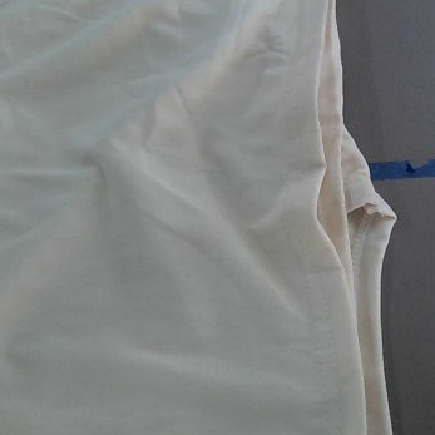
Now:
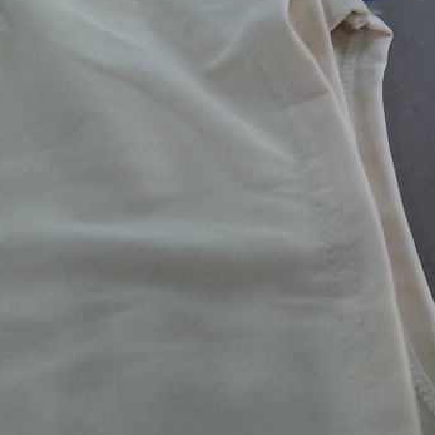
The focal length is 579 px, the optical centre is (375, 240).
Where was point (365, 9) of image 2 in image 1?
[377, 200]
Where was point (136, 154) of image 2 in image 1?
[190, 301]
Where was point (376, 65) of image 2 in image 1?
[380, 244]
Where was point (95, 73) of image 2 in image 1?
[165, 228]
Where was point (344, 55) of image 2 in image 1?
[356, 230]
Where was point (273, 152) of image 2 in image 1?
[293, 312]
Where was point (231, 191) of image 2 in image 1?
[258, 341]
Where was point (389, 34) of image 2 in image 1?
[393, 218]
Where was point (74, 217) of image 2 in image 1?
[141, 346]
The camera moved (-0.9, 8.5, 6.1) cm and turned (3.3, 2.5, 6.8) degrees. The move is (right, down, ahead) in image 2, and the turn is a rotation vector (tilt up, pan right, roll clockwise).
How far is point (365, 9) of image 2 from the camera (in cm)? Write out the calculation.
Same point in image 1: (377, 200)
Lens distortion: small
Without the rotation = (377, 200) rotated by (-3.3, -2.5, -6.8) degrees = (349, 235)
Parallax in y = 235 - 9 = 226 px
Pixels from centre = 235 - 240 = -5 px
Depth = (focal length * move down - pixels from centre * move ahead) / parallax = (579 * 8.5 - (-5) * 6.1) / 226 = (4921.5 - (-30.5)) / 226 = 4952 / 226 = 21.9 cm
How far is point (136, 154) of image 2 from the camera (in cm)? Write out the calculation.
Same point in image 1: (190, 301)
Lens distortion: small
Without the rotation = (190, 301) rotated by (-3.3, -2.5, -6.8) degrees = (171, 360)
Parallax in y = 360 - 154 = 206 px
Pixels from centre = 360 - 240 = 120 px
Depth = (focal length * move down - pixels from centre * move ahead) / parallax = (579 * 8.5 - 120 * 6.1) / 206 = (4921.5 - 732) / 206 = 4189.5 / 206 = 20.3 cm
